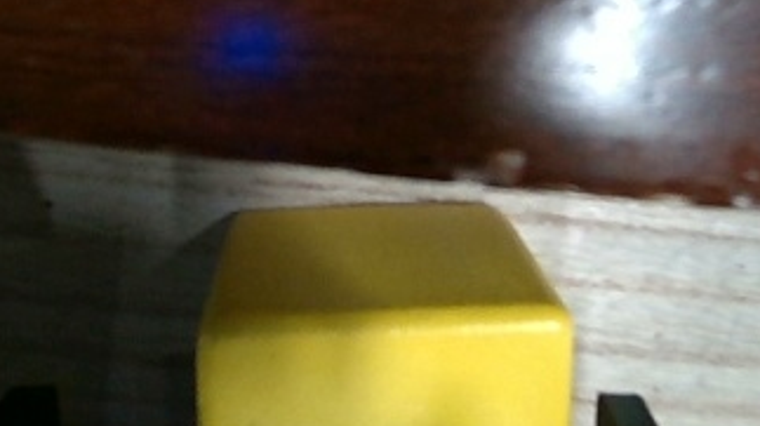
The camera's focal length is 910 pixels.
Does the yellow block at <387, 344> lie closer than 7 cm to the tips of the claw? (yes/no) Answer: yes
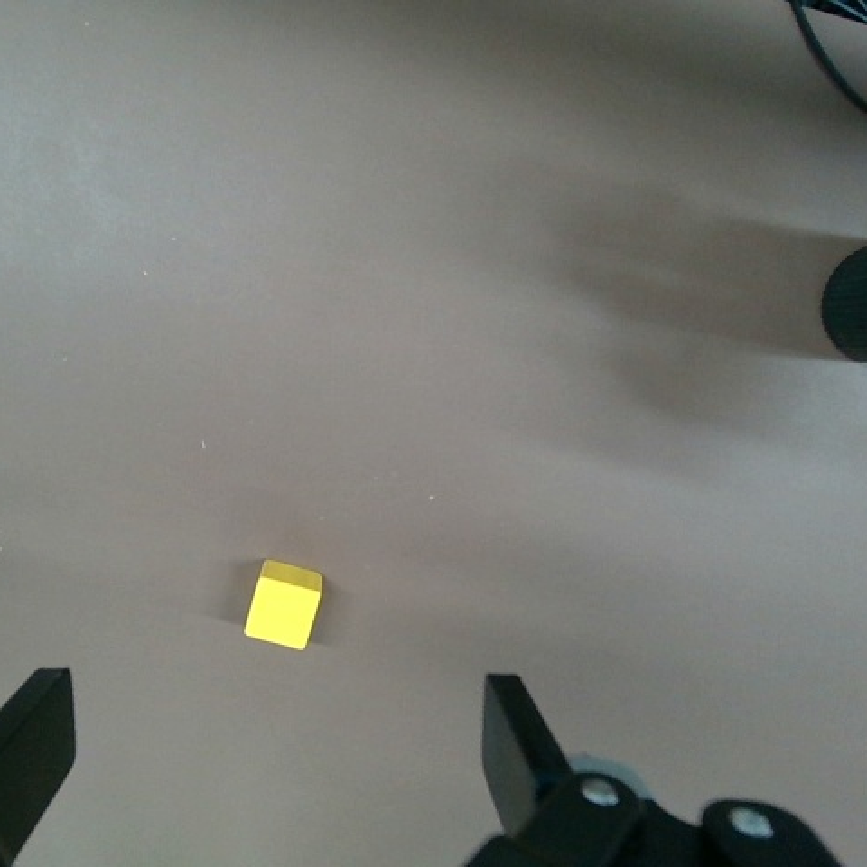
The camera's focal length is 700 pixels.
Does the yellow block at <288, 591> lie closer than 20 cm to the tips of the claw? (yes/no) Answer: no
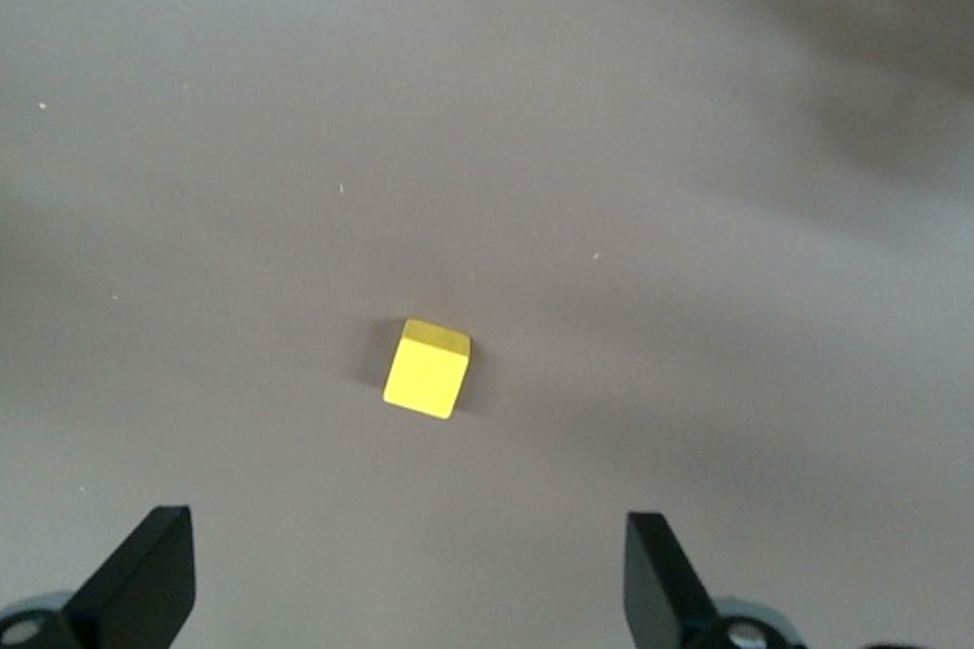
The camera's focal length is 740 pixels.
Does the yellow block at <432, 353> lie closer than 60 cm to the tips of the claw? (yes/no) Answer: yes
